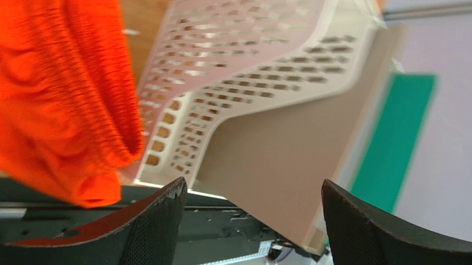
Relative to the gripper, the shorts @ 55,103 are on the left.
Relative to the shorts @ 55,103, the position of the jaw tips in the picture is lower.
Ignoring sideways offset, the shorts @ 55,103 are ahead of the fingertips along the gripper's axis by 11.3 cm.
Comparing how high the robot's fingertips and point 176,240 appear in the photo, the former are higher.
